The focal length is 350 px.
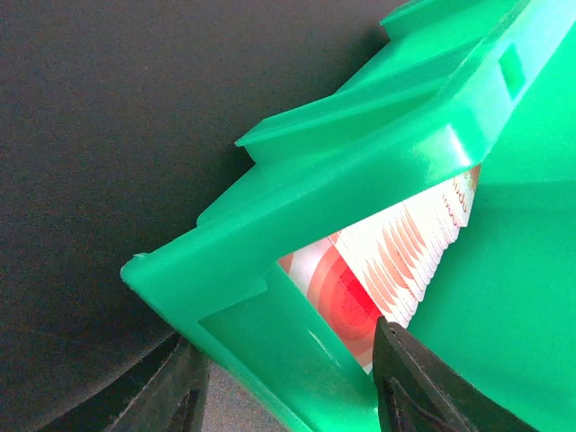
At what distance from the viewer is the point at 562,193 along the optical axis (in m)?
0.168

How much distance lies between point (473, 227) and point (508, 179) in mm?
34

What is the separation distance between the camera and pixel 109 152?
9.2 centimetres

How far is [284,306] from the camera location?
0.071 metres

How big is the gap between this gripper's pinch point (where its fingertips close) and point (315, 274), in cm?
3.0

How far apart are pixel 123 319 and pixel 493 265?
153 mm

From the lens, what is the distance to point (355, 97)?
82 millimetres

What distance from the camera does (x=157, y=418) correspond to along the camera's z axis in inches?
2.42

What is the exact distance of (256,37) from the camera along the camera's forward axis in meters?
0.117

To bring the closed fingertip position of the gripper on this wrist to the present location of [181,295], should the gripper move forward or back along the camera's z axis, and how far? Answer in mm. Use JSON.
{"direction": "back", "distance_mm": 29}

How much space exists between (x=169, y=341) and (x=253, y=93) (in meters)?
0.080

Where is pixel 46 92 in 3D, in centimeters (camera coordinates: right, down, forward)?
(-5.9, -3.1, 8.4)

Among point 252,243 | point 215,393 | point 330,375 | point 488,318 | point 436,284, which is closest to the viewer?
point 252,243

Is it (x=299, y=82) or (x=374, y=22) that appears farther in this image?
(x=374, y=22)

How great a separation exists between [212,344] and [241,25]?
9.7cm

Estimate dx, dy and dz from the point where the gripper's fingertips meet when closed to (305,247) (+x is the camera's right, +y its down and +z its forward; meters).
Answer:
(0.005, -0.023, 0.022)

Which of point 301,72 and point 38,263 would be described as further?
point 301,72

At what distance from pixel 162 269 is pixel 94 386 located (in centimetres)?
5.1

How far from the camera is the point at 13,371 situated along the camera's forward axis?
0.080 meters

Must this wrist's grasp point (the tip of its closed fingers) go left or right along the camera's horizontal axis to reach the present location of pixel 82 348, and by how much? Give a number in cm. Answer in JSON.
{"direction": "left", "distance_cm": 5.3}

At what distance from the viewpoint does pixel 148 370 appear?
65mm

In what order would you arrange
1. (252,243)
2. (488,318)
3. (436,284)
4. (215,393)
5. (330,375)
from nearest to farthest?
(252,243)
(330,375)
(215,393)
(488,318)
(436,284)

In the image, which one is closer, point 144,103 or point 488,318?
point 144,103

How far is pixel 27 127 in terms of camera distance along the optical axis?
8.2cm

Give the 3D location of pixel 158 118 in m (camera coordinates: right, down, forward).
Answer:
(-0.036, -0.028, 0.098)

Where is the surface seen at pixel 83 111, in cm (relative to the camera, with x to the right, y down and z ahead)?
(-5.2, -2.7, 8.8)

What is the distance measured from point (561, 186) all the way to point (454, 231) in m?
0.058
